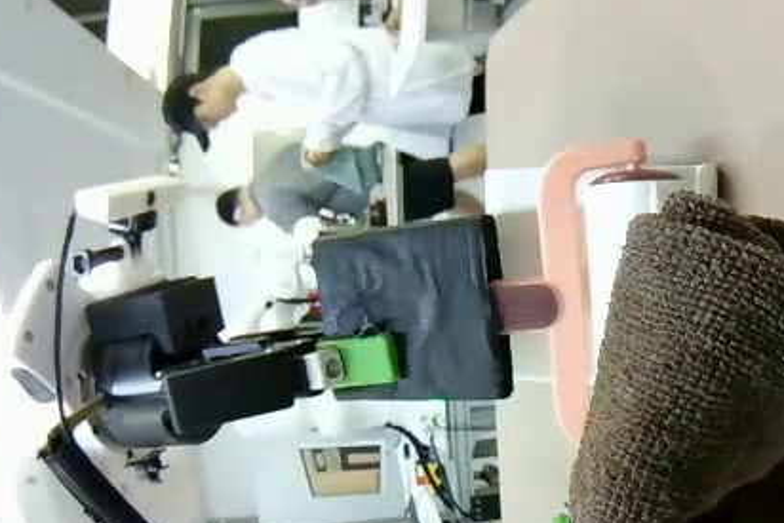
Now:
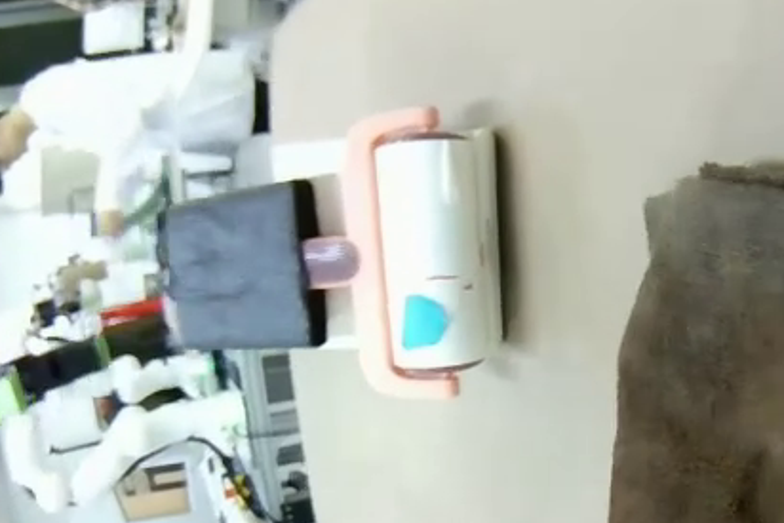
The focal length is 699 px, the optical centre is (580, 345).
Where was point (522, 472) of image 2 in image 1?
out of view
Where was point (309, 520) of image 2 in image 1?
[496, 515]
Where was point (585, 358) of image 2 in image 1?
out of view
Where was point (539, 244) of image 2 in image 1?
hidden
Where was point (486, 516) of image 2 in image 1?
out of view
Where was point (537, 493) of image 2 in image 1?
out of view
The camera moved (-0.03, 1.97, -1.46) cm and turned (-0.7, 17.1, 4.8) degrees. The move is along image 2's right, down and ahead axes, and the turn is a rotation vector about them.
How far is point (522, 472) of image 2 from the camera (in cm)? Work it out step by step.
In image 1: out of view, so can't triangulate
Estimated depth ≈ 35.2 cm
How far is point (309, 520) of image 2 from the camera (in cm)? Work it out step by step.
In image 1: (496, 515)
Lens distortion: too large to triangulate
Estimated depth ≈ 199.1 cm
